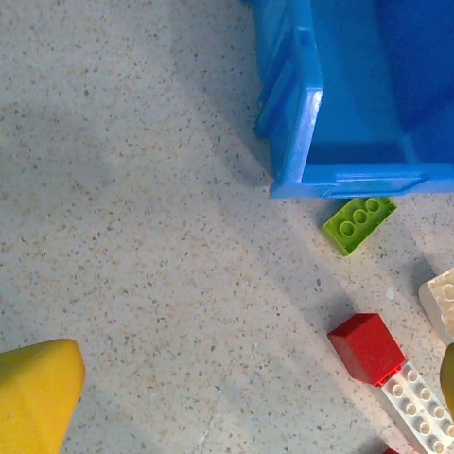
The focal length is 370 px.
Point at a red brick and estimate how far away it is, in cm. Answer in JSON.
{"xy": [367, 348], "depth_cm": 25.5}
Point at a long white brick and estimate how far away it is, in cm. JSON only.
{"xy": [416, 409], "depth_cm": 26.3}
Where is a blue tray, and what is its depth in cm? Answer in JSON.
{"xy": [379, 178], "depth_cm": 26.4}
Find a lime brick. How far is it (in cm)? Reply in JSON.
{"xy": [359, 222], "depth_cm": 30.0}
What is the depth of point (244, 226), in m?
0.29
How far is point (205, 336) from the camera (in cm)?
26.2
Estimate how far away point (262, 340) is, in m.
0.27
